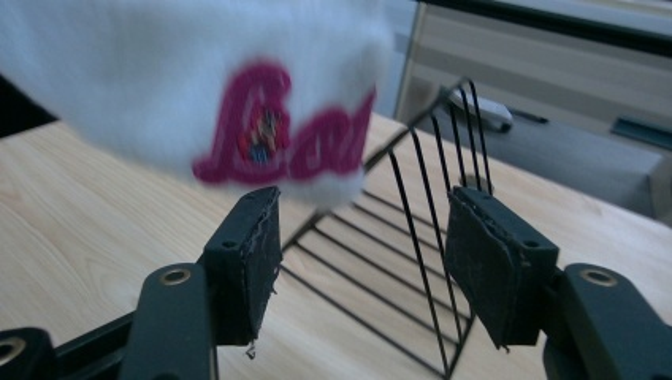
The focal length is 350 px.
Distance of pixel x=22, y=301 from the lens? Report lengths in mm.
293 mm
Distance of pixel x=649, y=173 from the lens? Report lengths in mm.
1651 mm
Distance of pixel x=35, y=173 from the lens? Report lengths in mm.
420 mm
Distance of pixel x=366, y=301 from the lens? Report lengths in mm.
323 mm
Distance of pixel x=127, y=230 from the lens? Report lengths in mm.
363 mm
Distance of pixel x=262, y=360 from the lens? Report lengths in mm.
275 mm
